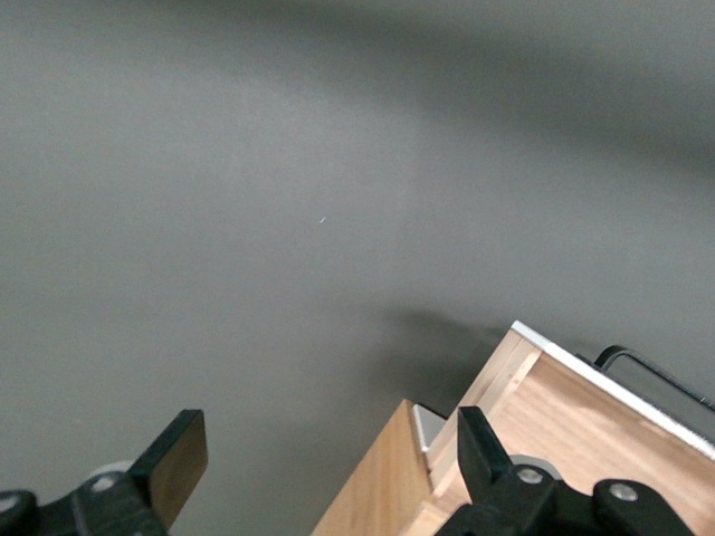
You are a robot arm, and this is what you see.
- the surface at [206, 286] distance from viewpoint (inches): 21.6
- range to the surface at [170, 219] (inches): 21.1
- the surface at [230, 420] ↔ the surface at [153, 125] distance (inches): 15.3
- lens-to-surface at [196, 394] distance (inches): 22.7
- distance the surface at [454, 372] to the surface at [196, 394] (inches): 13.5
- estimated depth of the surface at [230, 420] (inches): 22.9
- estimated depth of the surface at [19, 418] (inches): 23.3
